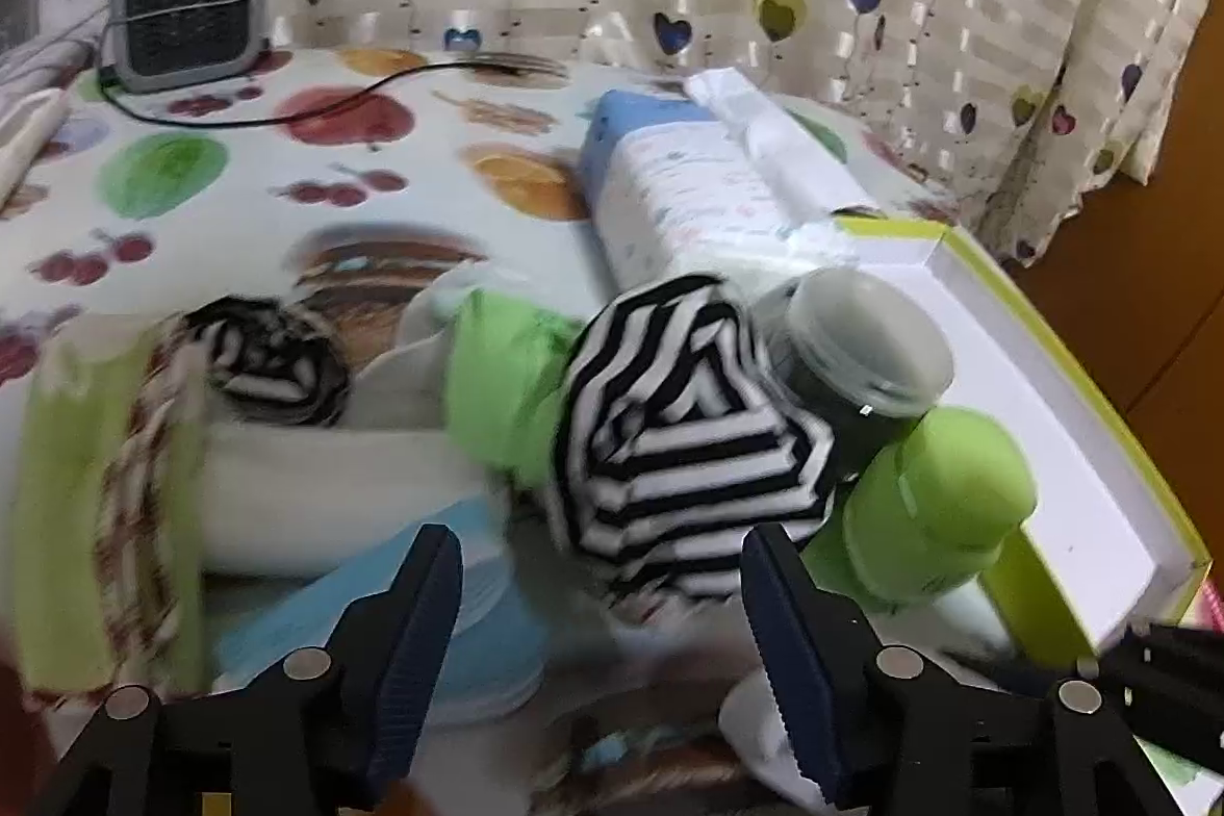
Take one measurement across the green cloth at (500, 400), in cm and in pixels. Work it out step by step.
Physical size ≈ 4.9 cm
Opposite edges: (486, 466), (522, 301)
Size in pixels = √((522 − 486)² + (466 − 301)²) = 169 px
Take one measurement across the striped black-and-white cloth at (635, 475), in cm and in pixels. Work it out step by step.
Physical size ≈ 7.0 cm
Opposite edges: (554, 537), (769, 375)
Size in pixels = √((769 − 554)² + (537 − 375)²) = 269 px
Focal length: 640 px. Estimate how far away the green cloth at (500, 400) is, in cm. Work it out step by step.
Depth = focal length × physical size ÷ size in pixels = 640 × 4.9 ÷ 169 = 18.6 cm
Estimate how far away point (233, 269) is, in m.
0.251
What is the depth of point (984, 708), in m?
0.069
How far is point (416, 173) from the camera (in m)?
0.333
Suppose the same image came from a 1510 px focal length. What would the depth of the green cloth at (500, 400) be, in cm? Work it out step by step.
Depth = focal length × physical size ÷ size in pixels = 1510 × 4.9 ÷ 169 = 43.8 cm
